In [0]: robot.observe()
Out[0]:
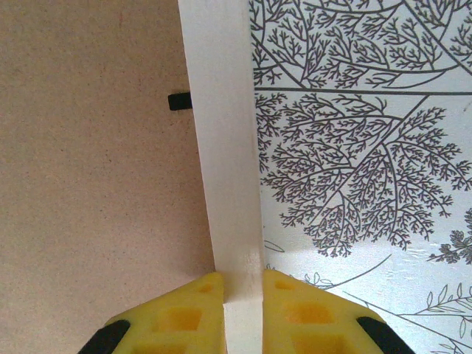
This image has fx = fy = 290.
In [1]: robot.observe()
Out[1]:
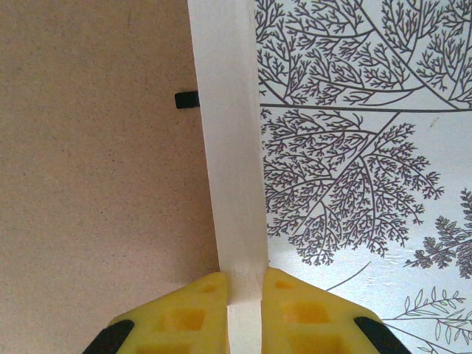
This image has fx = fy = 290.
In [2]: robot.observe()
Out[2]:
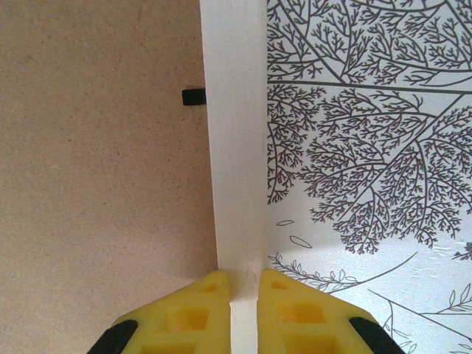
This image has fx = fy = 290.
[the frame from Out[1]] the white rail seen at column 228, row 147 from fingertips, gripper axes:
0cm left, 4cm up, 1cm forward
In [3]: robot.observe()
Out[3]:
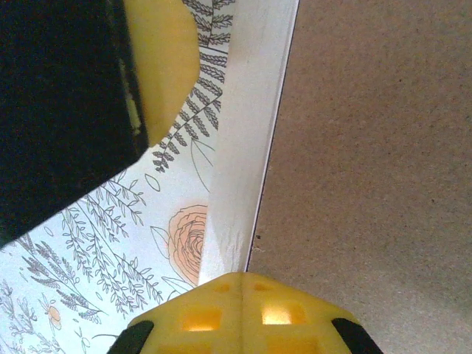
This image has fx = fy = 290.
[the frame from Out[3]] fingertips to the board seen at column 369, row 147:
4cm right, 4cm up, 1cm forward
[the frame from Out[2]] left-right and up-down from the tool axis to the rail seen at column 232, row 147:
0cm left, 4cm up
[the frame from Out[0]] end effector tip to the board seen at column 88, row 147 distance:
7cm
